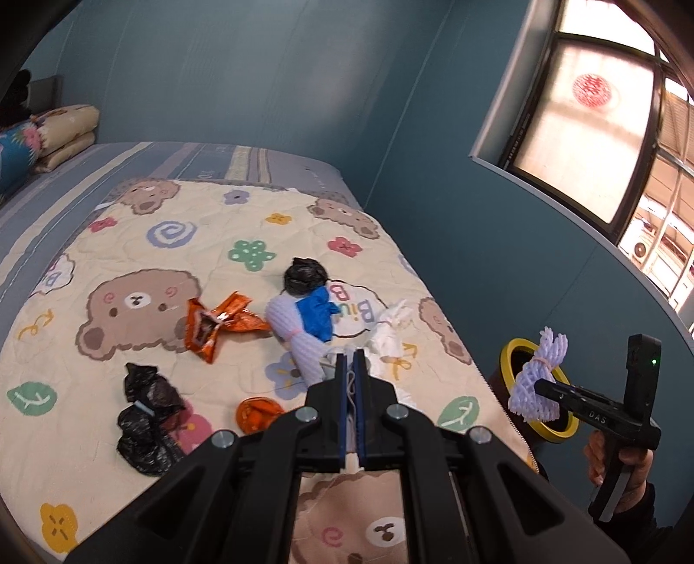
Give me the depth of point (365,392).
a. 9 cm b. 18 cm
a

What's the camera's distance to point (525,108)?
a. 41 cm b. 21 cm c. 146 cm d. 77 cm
d

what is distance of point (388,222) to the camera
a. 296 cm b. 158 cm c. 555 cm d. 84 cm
b

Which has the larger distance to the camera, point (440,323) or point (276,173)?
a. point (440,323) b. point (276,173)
b

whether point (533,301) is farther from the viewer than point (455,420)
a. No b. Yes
b

